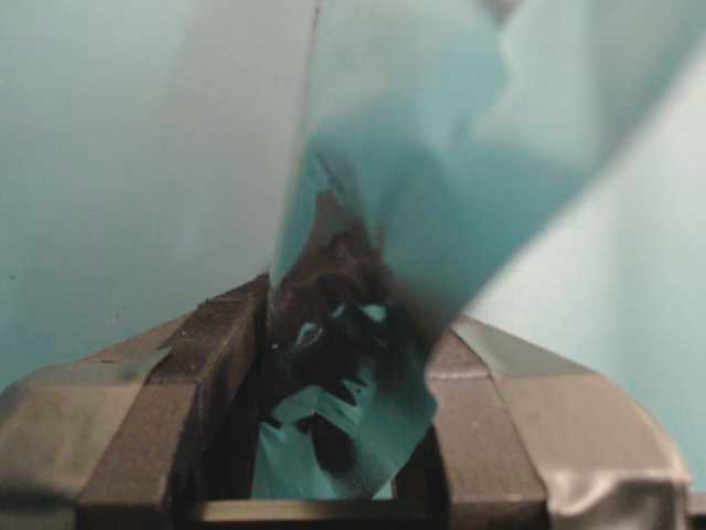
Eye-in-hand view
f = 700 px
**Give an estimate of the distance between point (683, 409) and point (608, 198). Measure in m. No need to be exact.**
0.06

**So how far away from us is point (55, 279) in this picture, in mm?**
147

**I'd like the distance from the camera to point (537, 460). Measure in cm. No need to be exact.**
7

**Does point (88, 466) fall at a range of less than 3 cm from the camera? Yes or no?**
no

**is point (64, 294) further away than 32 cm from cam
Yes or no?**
no

